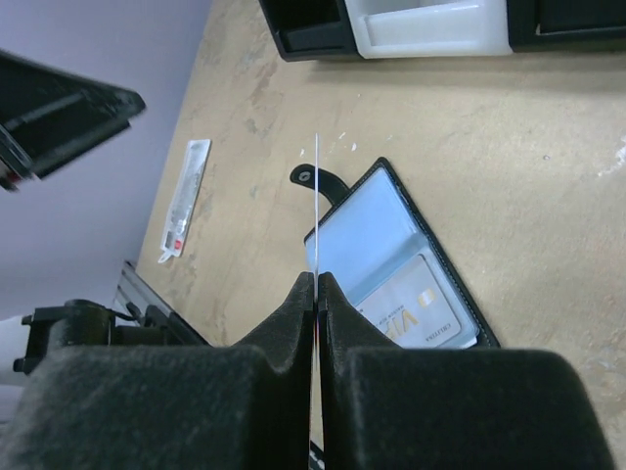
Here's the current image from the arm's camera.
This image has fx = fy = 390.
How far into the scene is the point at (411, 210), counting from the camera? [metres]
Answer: 0.258m
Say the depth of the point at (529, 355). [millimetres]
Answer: 34mm
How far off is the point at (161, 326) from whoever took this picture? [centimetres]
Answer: 50.8cm
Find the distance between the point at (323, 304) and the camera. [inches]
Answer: 4.3in
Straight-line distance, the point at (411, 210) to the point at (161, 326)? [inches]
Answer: 15.5in
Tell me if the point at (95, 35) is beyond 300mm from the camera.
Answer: yes
